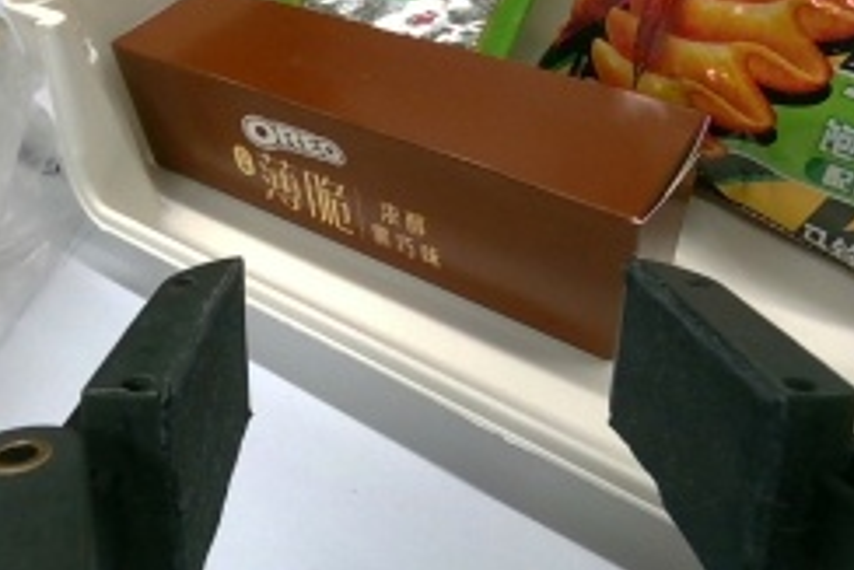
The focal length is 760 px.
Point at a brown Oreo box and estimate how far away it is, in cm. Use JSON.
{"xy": [491, 169], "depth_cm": 18.6}
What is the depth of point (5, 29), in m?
0.24
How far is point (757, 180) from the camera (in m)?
0.21
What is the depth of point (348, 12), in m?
0.29
